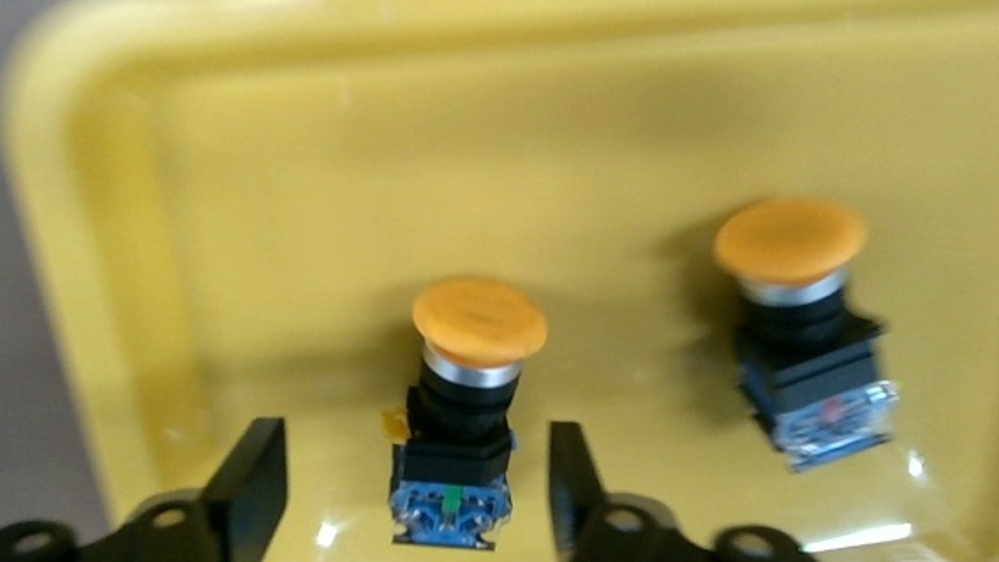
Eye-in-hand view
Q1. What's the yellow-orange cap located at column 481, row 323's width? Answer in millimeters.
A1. 37 millimeters

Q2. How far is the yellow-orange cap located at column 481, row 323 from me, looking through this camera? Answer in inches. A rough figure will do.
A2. 8 inches

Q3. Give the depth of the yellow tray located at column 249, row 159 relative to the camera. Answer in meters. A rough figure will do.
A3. 0.19 meters

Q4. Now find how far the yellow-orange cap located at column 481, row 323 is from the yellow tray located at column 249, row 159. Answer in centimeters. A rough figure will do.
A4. 8 centimeters

